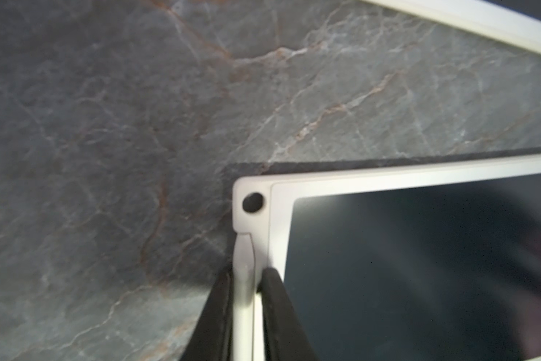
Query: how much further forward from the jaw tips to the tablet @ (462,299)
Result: Still 13 millimeters.
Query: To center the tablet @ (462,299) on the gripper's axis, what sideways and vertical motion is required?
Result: It's 111 millimeters right and 31 millimeters down.
